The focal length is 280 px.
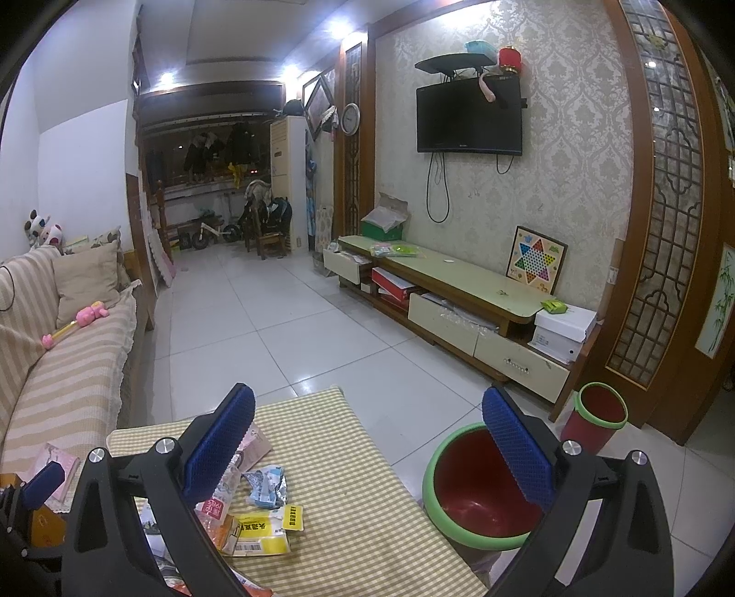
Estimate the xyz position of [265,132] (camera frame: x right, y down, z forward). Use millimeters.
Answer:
(-1511, -2558, 3327)

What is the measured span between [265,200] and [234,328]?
1.979 meters

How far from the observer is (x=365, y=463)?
42.4 centimetres

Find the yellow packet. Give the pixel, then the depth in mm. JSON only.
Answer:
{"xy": [267, 533], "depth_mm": 265}

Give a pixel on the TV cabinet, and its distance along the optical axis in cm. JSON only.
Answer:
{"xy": [460, 294], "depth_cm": 130.2}

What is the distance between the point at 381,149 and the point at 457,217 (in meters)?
0.930

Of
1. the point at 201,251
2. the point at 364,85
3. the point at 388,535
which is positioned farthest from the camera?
the point at 201,251

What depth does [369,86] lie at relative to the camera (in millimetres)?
1826

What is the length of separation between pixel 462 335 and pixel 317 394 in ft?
3.146

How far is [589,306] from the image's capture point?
1.097 meters

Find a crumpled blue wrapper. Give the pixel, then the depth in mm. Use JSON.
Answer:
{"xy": [269, 487], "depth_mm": 334}

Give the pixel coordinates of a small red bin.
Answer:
[597,418]

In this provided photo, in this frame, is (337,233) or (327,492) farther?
(337,233)

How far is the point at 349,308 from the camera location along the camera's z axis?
1.962 m

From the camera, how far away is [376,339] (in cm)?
162.7

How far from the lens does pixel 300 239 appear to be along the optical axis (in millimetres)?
3211

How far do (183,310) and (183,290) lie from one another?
0.516 m

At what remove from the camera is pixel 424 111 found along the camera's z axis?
1483 mm

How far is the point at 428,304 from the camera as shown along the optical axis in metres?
1.478

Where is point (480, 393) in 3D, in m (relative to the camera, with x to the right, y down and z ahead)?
(0.524, 0.401, 1.208)

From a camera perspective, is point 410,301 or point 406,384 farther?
point 410,301
